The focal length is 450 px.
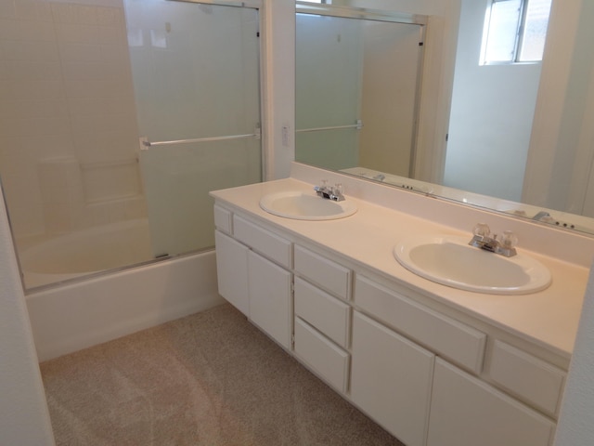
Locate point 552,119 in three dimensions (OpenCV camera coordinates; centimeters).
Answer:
(86, -35, 150)

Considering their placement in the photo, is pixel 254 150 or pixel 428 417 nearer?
pixel 428 417

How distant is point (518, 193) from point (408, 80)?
74 cm

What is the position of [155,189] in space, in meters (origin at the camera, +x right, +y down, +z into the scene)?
(-0.84, -0.20, 2.64)

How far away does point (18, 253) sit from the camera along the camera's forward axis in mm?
2164

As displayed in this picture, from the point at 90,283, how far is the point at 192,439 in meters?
1.02

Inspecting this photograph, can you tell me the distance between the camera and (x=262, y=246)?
6.61 ft

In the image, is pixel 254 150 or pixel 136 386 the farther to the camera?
pixel 254 150

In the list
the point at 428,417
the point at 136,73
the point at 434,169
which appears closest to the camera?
the point at 428,417

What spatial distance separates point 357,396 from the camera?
166 cm

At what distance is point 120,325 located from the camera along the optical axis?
97.0 inches

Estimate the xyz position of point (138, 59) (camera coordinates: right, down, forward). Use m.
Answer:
(-0.84, -0.87, 2.38)

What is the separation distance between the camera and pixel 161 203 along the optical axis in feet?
8.80

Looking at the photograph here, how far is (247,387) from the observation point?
206cm

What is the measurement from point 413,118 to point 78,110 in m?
2.10

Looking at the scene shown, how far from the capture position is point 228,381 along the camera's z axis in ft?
6.90

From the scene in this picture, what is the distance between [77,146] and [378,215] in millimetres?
2057

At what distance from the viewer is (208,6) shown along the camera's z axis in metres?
2.47

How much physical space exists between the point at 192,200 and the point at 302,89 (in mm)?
937

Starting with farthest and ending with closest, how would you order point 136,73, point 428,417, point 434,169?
point 136,73
point 434,169
point 428,417

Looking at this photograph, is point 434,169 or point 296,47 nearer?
point 434,169

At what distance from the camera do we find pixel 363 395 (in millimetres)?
1625

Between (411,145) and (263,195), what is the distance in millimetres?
779
